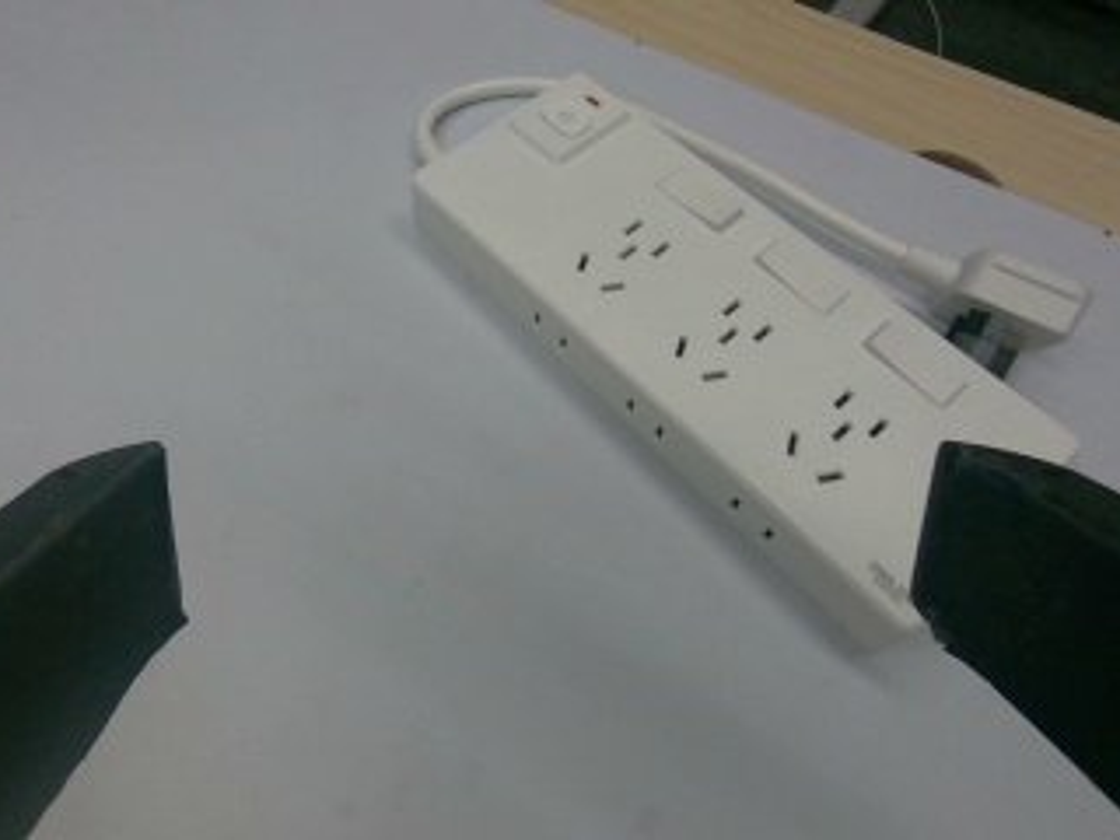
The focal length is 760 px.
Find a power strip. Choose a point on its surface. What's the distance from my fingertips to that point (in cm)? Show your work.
Where the fingertips would meet: pixel (531, 463), depth ≈ 11.2 cm
Power strip: pixel (789, 386), depth ≈ 22.9 cm
Forward = object depth - fingertip depth = 22.9 - 11.2 = 11.7 cm
Right of the fingertips ≈ 8.7 cm
Down from the fingertips ≈ -1.6 cm
Total distance = √(forward² + right² + down²) = √(11.7² + 8.7² + (-1.6)²) = 14.7 cm
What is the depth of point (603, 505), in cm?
23.9
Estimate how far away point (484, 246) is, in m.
0.259
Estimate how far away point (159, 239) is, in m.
0.293
